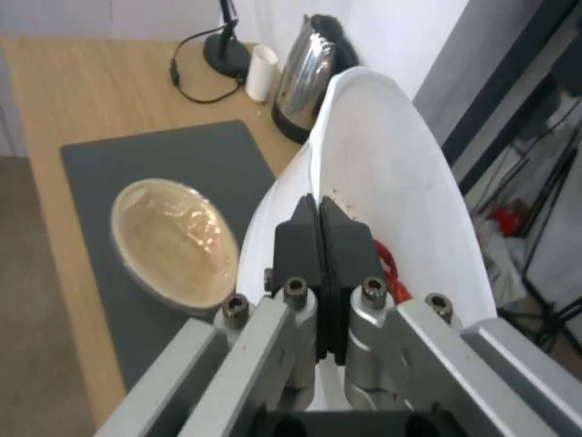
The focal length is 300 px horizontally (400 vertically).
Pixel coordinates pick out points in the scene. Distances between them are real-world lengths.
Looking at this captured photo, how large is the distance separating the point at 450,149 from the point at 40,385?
1.414m

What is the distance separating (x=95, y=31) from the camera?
3.712 feet

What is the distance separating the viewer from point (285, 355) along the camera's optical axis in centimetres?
8.0

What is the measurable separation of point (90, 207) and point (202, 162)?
0.218 meters

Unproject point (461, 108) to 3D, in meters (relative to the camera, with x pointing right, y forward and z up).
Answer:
(0.447, 0.771, 0.214)

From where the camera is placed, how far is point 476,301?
229mm

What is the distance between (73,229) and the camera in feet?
1.546

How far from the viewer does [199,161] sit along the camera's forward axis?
0.633 m

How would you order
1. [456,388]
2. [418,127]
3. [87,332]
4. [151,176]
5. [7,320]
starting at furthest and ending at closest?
[7,320] → [151,176] → [87,332] → [418,127] → [456,388]

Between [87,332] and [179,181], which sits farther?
[179,181]

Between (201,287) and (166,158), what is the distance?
10.33 inches

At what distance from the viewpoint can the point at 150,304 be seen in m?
0.454

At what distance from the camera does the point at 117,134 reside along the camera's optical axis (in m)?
0.595

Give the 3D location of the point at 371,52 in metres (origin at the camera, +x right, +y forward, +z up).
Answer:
(0.200, 0.736, 0.310)

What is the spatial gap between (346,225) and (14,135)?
171.8 centimetres

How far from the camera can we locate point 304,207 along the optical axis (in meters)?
0.127

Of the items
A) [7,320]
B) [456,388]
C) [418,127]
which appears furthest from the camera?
[7,320]

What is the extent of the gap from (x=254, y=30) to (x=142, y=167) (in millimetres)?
707

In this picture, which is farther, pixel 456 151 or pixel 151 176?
pixel 456 151

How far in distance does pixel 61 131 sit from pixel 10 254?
959 mm

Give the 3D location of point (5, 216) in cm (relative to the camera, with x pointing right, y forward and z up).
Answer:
(-120.8, 123.0, 0.1)

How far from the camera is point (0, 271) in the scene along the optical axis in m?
1.133

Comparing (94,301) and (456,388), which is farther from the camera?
(94,301)
